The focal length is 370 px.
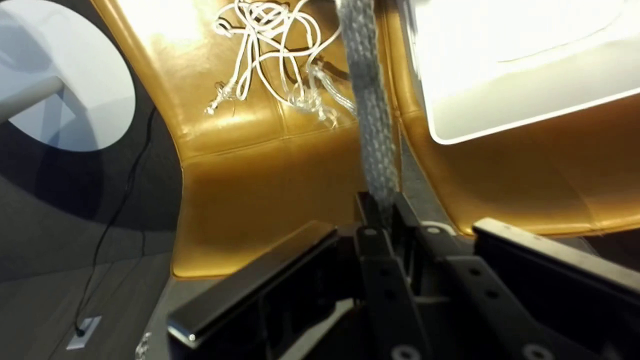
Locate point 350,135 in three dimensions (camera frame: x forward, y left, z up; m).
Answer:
(0.655, -0.056, 0.080)

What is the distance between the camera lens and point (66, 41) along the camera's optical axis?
52.00 inches

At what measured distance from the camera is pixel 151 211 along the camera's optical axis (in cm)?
171.9

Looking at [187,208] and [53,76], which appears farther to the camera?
[53,76]

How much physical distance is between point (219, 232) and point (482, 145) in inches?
17.37

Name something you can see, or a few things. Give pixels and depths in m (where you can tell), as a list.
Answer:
- cord (283, 54)
- bin (520, 99): 0.549 m
- rope (369, 100)
- chair (260, 195): 0.616 m

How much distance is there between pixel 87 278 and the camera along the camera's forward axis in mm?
1839

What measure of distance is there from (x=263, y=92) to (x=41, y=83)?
1151 millimetres

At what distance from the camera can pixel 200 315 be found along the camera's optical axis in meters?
0.084

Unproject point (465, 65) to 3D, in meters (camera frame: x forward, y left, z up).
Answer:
(0.607, -0.242, 0.190)

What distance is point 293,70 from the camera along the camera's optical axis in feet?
2.097

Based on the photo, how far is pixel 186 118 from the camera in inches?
26.91

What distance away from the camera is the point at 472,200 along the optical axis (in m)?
0.514

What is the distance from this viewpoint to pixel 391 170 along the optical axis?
0.159 meters

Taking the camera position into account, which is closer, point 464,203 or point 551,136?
point 464,203

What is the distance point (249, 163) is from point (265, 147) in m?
0.043

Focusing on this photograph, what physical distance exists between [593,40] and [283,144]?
532 millimetres

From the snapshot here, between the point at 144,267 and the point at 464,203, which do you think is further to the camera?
the point at 144,267
